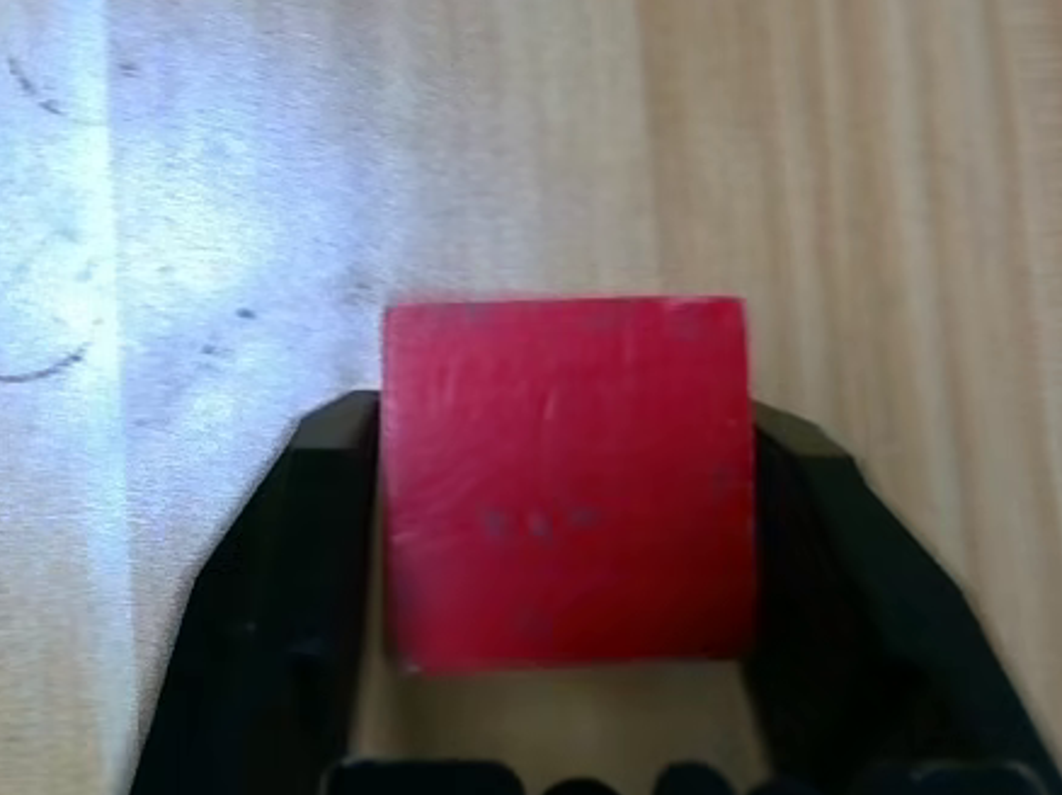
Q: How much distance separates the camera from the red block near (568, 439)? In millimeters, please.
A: approx. 107 mm
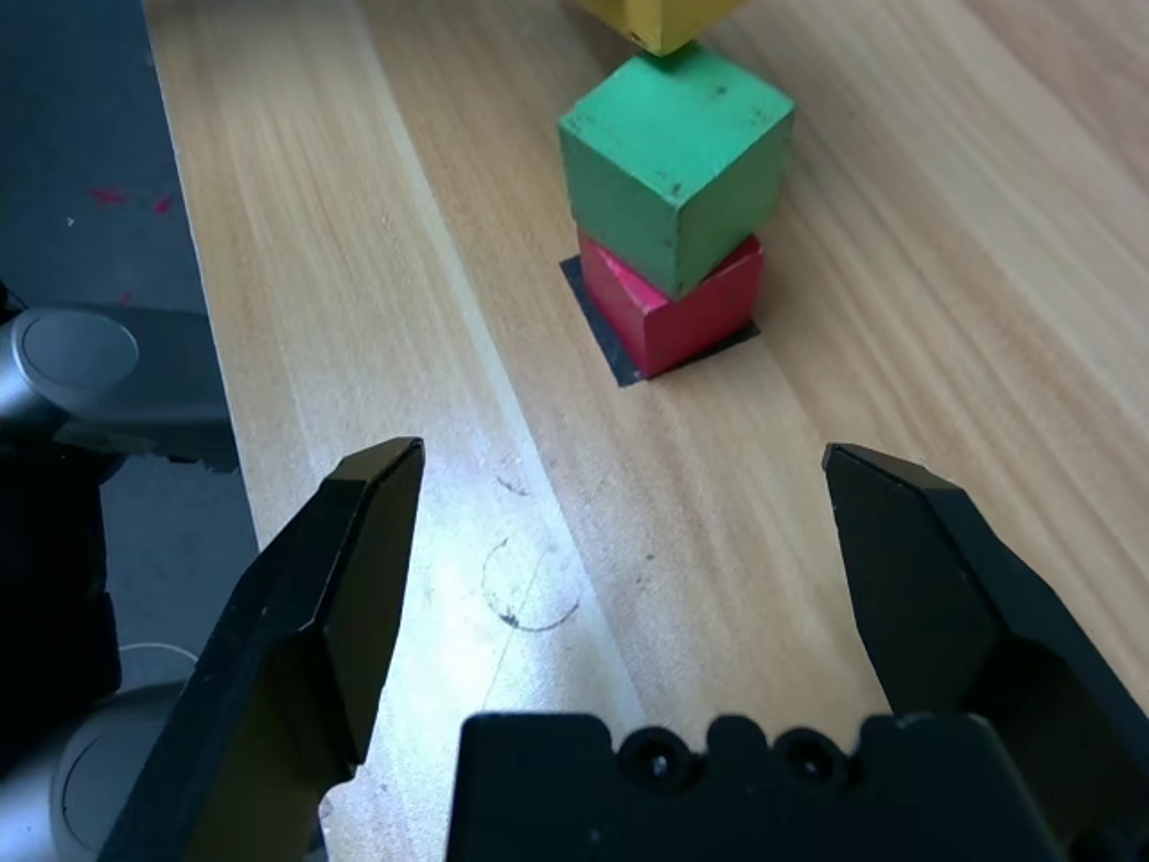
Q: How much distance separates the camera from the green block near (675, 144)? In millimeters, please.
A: approx. 163 mm
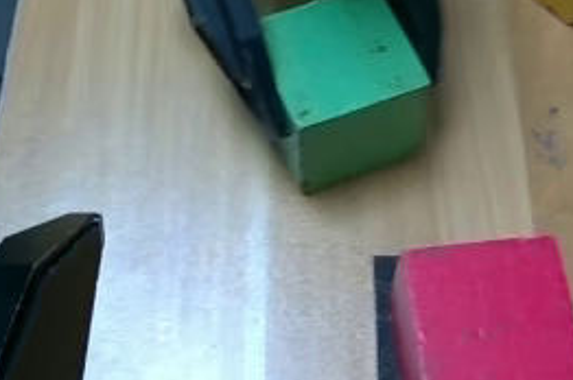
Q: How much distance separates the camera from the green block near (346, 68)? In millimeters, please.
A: approx. 250 mm
